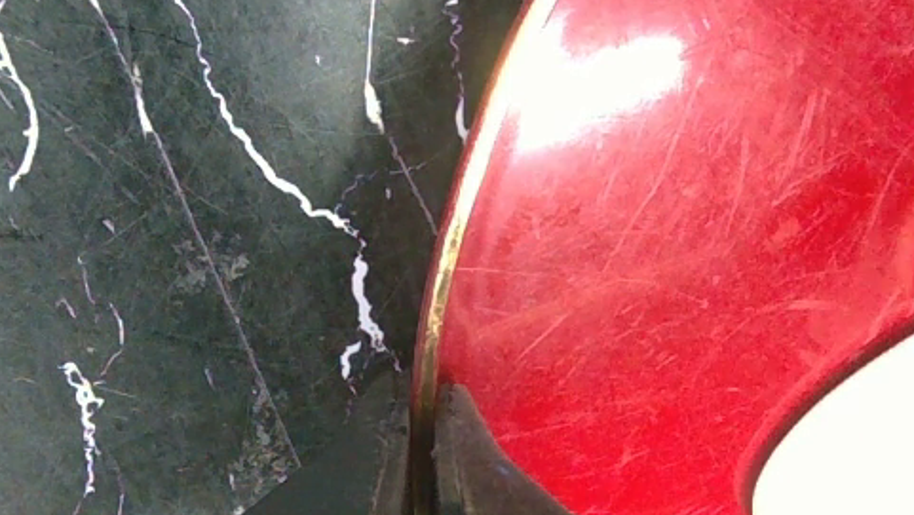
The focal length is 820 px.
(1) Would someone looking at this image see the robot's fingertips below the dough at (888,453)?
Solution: No.
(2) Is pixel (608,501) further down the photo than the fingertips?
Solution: Yes.
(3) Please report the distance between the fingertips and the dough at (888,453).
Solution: 112 millimeters.
